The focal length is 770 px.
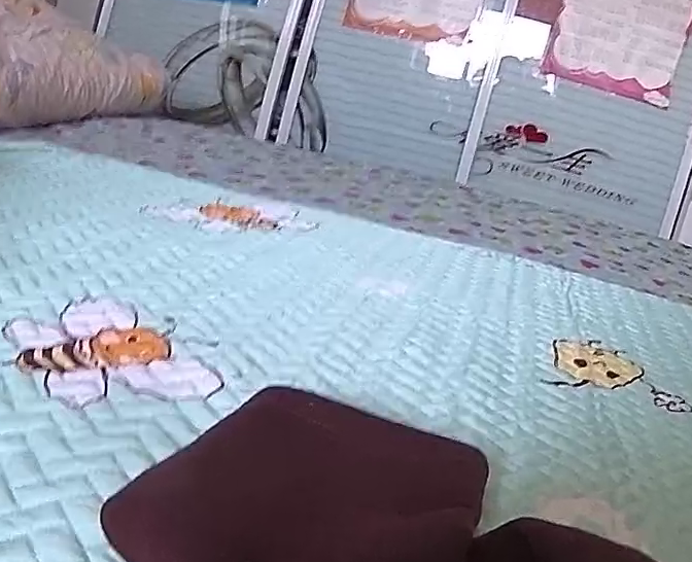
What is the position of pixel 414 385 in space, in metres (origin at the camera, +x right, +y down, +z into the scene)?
(0.038, 0.058, 0.426)

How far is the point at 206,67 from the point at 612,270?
1.91 meters

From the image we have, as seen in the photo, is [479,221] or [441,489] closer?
[441,489]

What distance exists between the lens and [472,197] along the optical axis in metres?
1.45

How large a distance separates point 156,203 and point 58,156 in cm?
25.4

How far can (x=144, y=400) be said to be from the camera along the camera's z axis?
0.35 meters

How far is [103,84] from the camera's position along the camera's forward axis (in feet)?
4.71

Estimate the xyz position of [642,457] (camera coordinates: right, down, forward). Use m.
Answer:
(0.157, 0.094, 0.383)

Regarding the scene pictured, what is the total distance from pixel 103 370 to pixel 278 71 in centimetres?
227.6

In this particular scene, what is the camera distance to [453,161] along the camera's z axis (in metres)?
2.49

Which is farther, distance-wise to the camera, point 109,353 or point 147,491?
point 109,353

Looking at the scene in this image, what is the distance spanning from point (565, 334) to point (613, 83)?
6.488 ft

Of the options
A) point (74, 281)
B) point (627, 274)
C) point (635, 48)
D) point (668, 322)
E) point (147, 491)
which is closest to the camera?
point (147, 491)

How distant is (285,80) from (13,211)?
6.495 feet

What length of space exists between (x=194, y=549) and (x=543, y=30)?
239.9 cm

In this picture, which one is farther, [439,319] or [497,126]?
[497,126]

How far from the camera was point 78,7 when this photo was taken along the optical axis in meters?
2.44

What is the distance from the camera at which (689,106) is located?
2289 mm

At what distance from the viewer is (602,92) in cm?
233.9

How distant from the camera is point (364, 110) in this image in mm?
2512

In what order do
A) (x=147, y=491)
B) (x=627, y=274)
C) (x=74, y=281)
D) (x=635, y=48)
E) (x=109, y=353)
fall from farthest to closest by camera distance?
(x=635, y=48)
(x=627, y=274)
(x=74, y=281)
(x=109, y=353)
(x=147, y=491)

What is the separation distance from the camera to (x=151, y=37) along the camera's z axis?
8.390ft

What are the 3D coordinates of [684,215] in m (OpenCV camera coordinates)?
(1.097, -0.237, 2.359)
